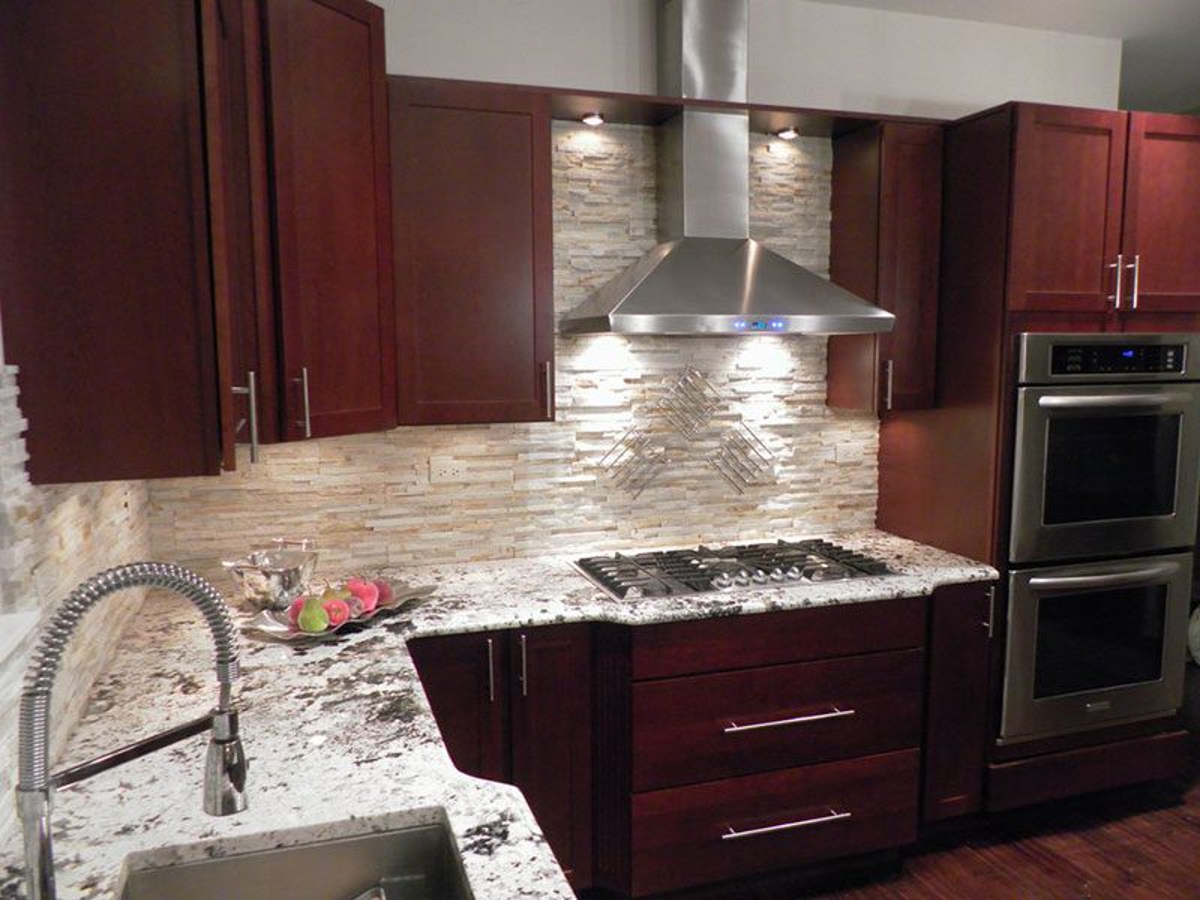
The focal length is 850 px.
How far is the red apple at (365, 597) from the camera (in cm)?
219.5
